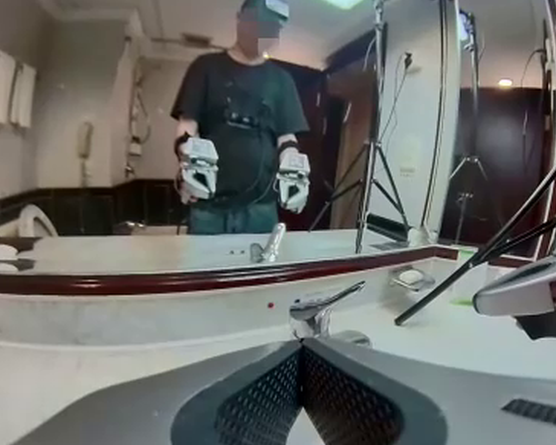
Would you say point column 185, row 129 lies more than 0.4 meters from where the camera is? yes
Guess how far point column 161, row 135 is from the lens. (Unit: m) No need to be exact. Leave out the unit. 1.92
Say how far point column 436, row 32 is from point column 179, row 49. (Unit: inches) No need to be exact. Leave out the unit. 76
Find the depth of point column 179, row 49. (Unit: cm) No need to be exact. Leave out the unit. 167
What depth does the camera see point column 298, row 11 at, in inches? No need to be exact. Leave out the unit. 52
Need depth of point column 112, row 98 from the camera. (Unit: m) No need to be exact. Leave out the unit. 1.31
